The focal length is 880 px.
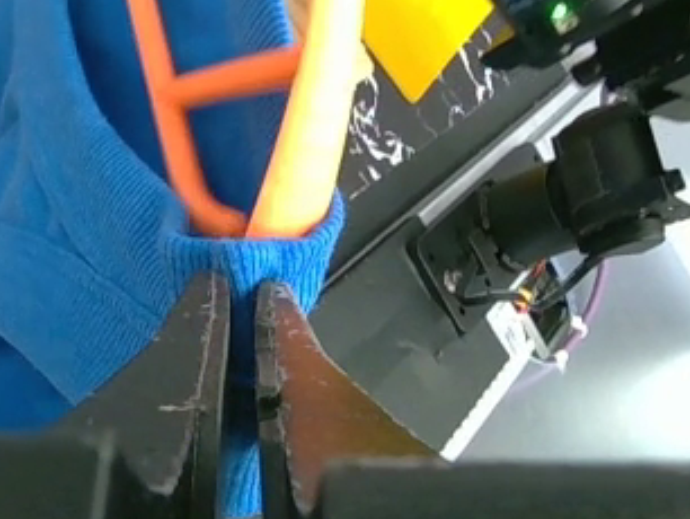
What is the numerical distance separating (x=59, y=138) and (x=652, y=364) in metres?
0.67

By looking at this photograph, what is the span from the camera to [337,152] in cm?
14.8

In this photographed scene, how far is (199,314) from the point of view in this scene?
0.385 ft

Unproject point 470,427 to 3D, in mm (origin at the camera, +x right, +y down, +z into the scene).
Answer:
(77, 104, 571)

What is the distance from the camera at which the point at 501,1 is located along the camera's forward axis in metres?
0.28

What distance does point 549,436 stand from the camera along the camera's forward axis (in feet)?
2.07

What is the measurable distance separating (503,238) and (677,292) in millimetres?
300

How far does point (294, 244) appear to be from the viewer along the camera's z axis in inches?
5.55

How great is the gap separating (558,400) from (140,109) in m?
0.52

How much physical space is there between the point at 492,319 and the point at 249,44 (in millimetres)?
470

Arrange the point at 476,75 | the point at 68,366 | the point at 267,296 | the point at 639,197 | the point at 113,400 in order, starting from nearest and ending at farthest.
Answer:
the point at 113,400
the point at 267,296
the point at 68,366
the point at 639,197
the point at 476,75

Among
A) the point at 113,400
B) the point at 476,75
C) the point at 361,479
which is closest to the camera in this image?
the point at 361,479

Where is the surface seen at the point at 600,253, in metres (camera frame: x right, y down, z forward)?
(0.160, -0.005, 0.574)

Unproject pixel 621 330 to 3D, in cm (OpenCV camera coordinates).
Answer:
(22.2, 5.6, 74.4)

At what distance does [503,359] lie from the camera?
2.021 feet

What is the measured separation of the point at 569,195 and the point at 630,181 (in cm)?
4.2

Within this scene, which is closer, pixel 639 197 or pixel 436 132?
pixel 639 197

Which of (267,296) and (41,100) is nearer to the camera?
(267,296)

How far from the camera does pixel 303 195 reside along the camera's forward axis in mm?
144

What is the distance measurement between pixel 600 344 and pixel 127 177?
60.5 centimetres

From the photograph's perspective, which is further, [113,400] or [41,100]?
[41,100]

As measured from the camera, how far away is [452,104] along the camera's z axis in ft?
2.20

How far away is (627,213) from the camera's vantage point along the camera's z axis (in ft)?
1.77
